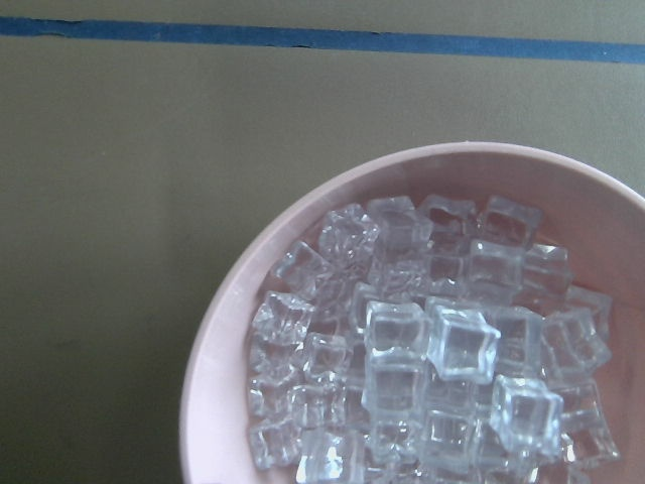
Give the depth of the spot at pixel (414, 23) relative to the camera.
(1) 0.547 meters
(2) 0.252 meters
Answer: 2
Which of the spot at pixel (528, 351) or the spot at pixel (14, 67) is the shorter distance from the camera?
(1) the spot at pixel (14, 67)
(2) the spot at pixel (528, 351)
Answer: 2
What depth does the camera see the spot at pixel (600, 161) at?
(1) 0.257 meters
(2) 0.473 meters
Answer: 1
What is the depth value of the spot at pixel (519, 449)?
(1) 0.771 meters
(2) 0.202 meters
(3) 0.394 meters
Answer: 2
Can you tell how far the spot at pixel (614, 463) is from the camera?
(1) 0.150 meters
(2) 0.211 meters
Answer: 2
What's the camera's distance to the spot at pixel (302, 79)?
(1) 0.254 meters
(2) 0.033 meters
(3) 0.128 meters
(4) 0.065 meters
Answer: 1
